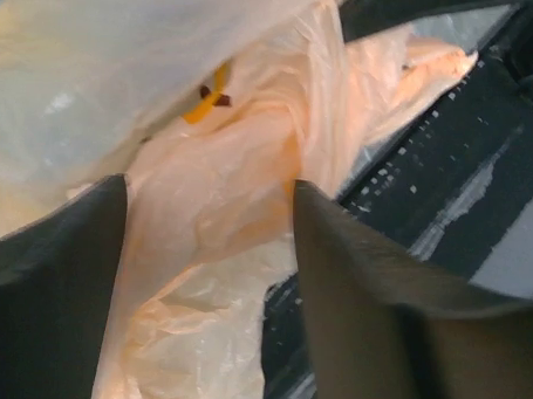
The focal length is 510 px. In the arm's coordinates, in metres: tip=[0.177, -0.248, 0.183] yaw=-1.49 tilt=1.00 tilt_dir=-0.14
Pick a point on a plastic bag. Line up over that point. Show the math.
Plastic bag: pixel (97, 97)
Where the gripper would land: (206, 188)
Offset right in the image ≈ -0.030 m
Offset up in the image ≈ 0.029 m
Image right, in the arm's axes = (cos(yaw), sin(yaw)) = (cos(-1.49), sin(-1.49)) = (0.081, -0.997)
Image up, in the arm's axes = (-sin(yaw), cos(yaw)) = (0.997, 0.081)
Move = offset right × image right + offset up × image up = -0.030 × (0.081, -0.997) + 0.029 × (0.997, 0.081) = (0.026, 0.032) m
New position = tip + move = (0.177, -0.248) + (0.026, 0.032) = (0.203, -0.216) m
Distance to move = √(0.026² + 0.032²) = 0.041 m
Lined up before the move (within 0.02 m)? 0.041 ≥ 0.02, so no
